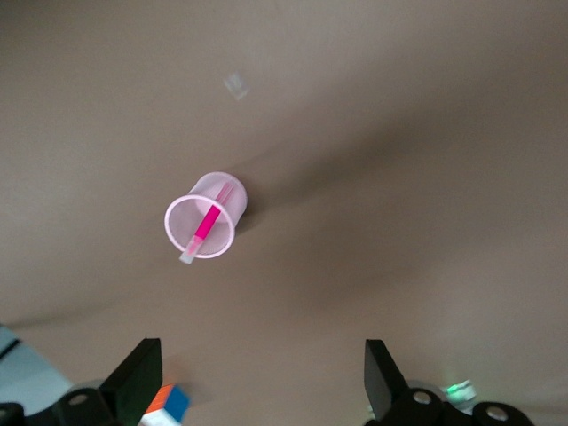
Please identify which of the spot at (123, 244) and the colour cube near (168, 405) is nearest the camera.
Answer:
spot at (123, 244)
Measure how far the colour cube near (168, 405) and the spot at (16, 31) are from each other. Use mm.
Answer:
676
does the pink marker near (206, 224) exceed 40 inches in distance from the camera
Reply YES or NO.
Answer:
NO
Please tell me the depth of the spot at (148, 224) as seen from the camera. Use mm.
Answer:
554
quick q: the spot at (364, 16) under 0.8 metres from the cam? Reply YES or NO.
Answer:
YES
